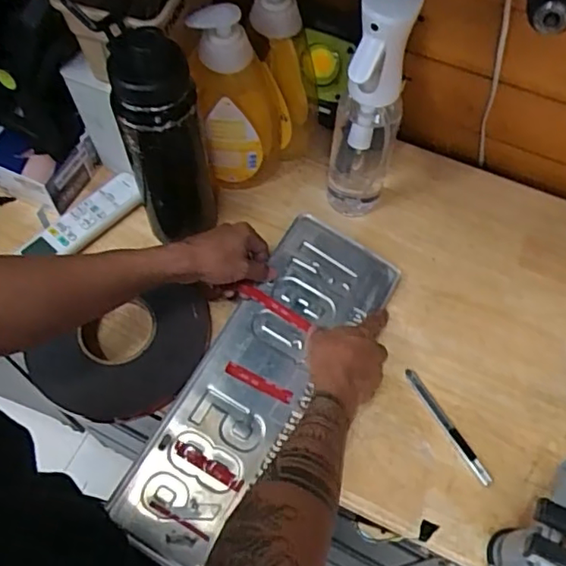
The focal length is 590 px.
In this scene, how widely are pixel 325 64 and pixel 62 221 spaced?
0.36 metres

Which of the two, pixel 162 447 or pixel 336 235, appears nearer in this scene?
pixel 162 447

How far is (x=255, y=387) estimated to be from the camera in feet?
2.01

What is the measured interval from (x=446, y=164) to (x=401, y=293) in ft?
0.66

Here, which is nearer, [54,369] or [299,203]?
[54,369]

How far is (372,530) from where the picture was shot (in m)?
0.59

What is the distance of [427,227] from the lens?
28.60 inches

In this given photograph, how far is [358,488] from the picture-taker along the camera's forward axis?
0.58 m

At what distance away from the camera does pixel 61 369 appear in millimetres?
599

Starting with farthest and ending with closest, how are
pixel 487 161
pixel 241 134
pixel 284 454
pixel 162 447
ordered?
pixel 487 161
pixel 241 134
pixel 162 447
pixel 284 454

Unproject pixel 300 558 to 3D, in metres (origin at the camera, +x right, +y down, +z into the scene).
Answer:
(0.011, 0.170, 0.369)

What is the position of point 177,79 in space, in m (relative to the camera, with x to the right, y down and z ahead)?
(-0.092, -0.178, 0.521)

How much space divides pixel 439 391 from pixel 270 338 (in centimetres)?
18.8

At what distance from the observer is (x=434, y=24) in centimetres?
67.5

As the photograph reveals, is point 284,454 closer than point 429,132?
Yes

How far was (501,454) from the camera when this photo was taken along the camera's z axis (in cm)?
59.7

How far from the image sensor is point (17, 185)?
0.69 m

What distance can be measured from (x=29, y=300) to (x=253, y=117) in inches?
11.71

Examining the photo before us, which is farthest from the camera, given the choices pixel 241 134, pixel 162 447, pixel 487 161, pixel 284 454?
pixel 487 161

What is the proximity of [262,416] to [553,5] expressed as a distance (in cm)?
43.3

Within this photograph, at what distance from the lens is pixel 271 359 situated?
2.057 feet

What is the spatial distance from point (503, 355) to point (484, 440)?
0.10 meters

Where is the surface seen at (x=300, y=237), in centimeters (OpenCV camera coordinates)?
(1.9, -5.1, 67.6)
